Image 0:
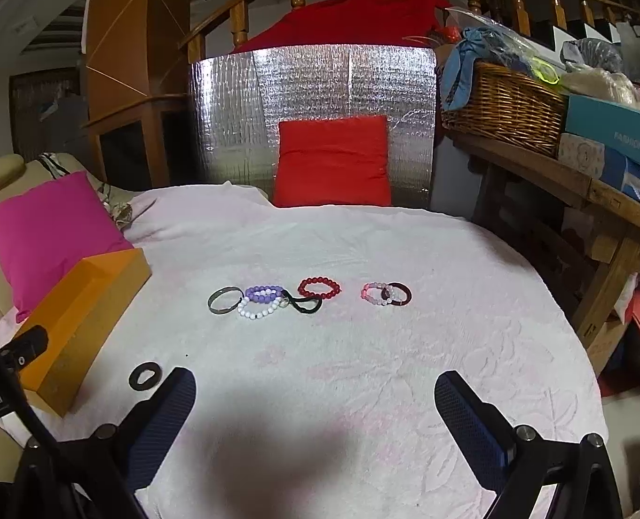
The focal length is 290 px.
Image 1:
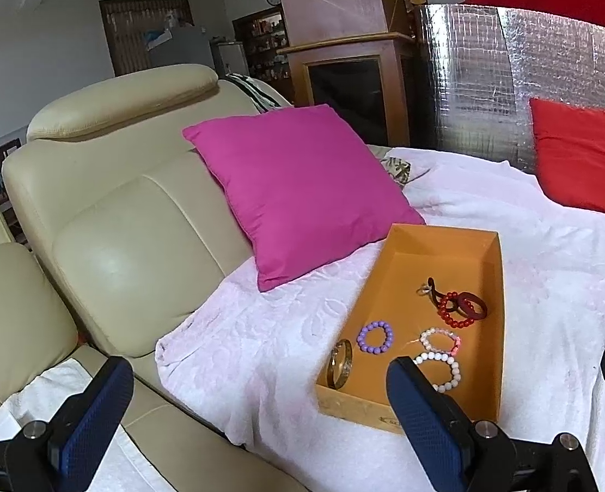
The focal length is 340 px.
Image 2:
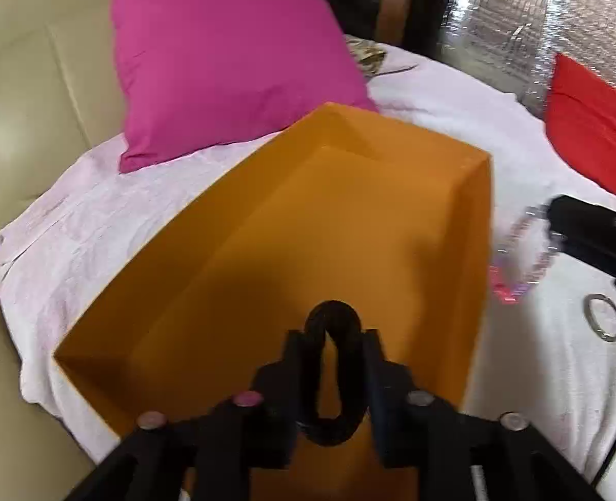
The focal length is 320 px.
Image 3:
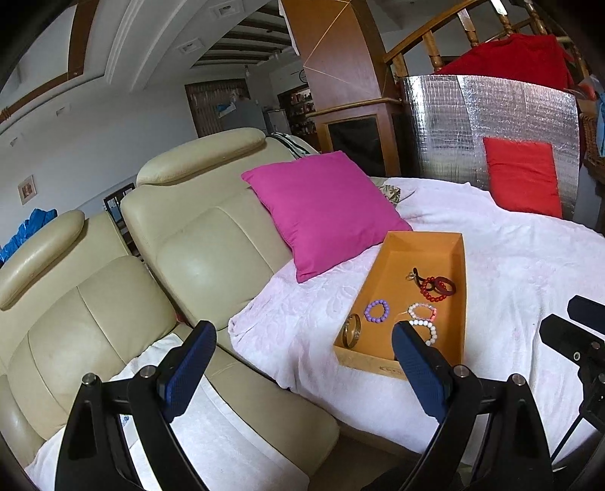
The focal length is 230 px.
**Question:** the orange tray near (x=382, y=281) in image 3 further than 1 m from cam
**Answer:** no

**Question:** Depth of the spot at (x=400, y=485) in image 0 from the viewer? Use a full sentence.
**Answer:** Measured from the camera, the spot at (x=400, y=485) in image 0 is 0.204 m away.

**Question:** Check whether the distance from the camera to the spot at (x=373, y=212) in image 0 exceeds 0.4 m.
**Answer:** yes

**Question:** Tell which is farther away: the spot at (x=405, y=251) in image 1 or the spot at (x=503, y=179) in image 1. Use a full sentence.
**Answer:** Of the spot at (x=405, y=251) in image 1 and the spot at (x=503, y=179) in image 1, the more distant from the viewpoint is the spot at (x=503, y=179) in image 1.

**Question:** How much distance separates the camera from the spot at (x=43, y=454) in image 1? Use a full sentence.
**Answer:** The z-distance from the camera to the spot at (x=43, y=454) in image 1 is 0.051 m.

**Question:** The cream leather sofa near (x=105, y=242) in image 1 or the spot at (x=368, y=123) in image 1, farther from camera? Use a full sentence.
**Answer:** Of the two, the cream leather sofa near (x=105, y=242) in image 1 and the spot at (x=368, y=123) in image 1, the farther is the spot at (x=368, y=123) in image 1.

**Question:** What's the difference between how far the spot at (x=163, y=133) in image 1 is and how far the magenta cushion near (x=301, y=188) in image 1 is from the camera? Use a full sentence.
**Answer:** From the camera, the spot at (x=163, y=133) in image 1 is more distant than the magenta cushion near (x=301, y=188) in image 1 by 0.101 m.

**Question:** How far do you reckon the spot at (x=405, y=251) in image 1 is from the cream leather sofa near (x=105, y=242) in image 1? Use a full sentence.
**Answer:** The distance from the spot at (x=405, y=251) in image 1 to the cream leather sofa near (x=105, y=242) in image 1 is 0.551 m.

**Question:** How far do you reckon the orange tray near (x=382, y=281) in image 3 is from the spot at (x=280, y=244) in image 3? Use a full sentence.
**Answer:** The straight-line distance between the orange tray near (x=382, y=281) in image 3 and the spot at (x=280, y=244) in image 3 is 0.302 m.

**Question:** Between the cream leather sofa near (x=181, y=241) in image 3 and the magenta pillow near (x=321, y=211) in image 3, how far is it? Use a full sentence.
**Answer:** Measured in 3D, the distance from the magenta pillow near (x=321, y=211) in image 3 to the cream leather sofa near (x=181, y=241) in image 3 is 0.390 m.

